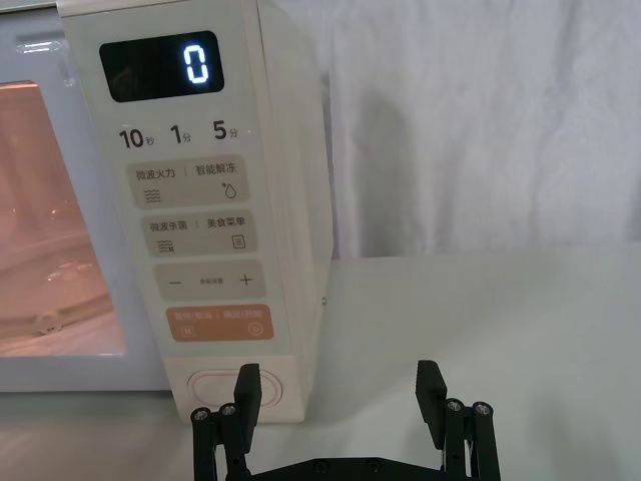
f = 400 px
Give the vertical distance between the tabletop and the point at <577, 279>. Its height is 0.0 centimetres.
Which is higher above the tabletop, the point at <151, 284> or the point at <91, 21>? The point at <91, 21> is higher.
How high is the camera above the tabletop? The camera is at 20.9 centimetres.
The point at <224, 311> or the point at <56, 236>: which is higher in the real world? It's the point at <224, 311>.
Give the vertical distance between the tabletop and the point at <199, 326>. Its height is 8.8 centimetres.
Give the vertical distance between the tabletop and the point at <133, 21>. Its height is 23.8 centimetres.
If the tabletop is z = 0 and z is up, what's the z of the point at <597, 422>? It's 0.0 centimetres up.
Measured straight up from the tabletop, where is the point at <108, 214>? It's 15.6 centimetres up.
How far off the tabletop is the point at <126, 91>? Its height is 21.2 centimetres.
